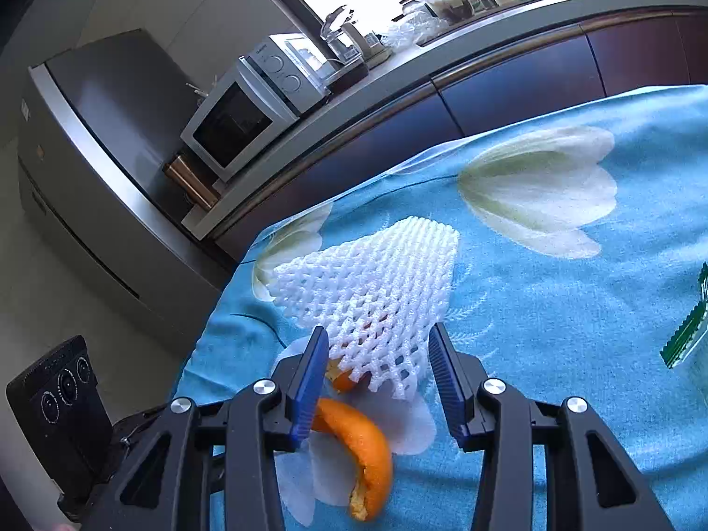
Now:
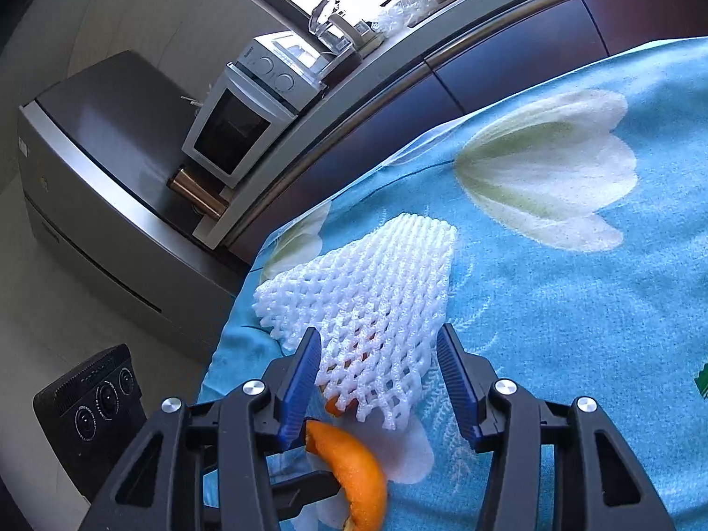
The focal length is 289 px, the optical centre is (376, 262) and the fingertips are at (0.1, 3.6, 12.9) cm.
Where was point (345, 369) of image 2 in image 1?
[359, 345]
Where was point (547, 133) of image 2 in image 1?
[543, 159]
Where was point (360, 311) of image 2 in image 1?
[373, 296]
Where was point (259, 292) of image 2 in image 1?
[276, 273]
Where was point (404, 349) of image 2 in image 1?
[414, 329]
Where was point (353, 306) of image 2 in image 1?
[366, 291]
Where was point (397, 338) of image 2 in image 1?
[407, 319]
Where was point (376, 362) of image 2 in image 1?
[388, 339]
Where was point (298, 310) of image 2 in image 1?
[313, 292]
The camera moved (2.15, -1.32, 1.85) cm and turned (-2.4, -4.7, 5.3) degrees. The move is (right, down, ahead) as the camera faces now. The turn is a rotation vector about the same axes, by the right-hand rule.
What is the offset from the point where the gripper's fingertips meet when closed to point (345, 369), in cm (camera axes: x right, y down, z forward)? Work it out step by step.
Same point in image 1: (359, 345)
Lens distortion: small
Corrected for the turn = (359, 345) rotated by (2.4, 4.7, -5.3) degrees = (390, 332)
Disparity in x = 390 - 345 = 45 px
Pixels from centre = 390 - 376 = 14 px
Depth = (focal length * move right - pixels from centre * move ahead) / disparity = (289 * 2.15 - 14 * 1.85) / 45 = (621.35 - 25.9) / 45 = 595.45 / 45 = 13.2 cm
Right of the camera ≈ -1.5 cm
Down from the camera ≈ 5.1 cm
Offset = (right, down, depth) - fingertips = (-1.5, 5.1, 13.2) - (0.1, 3.6, 12.9) = (-1.6, 1.5, 0.3) cm
Between the fingers? maybe
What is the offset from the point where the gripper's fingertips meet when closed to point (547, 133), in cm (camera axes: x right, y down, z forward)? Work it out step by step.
Same point in image 1: (543, 159)
Lens distortion: too large to triangulate
Estimated depth ≈ 14.7 cm
Right of the camera ≈ 10.9 cm
Down from the camera ≈ -8.3 cm
Offset = (right, down, depth) - fingertips = (10.9, -8.3, 14.7) - (0.1, 3.6, 12.9) = (10.8, -11.9, 1.8) cm
Between the fingers? no
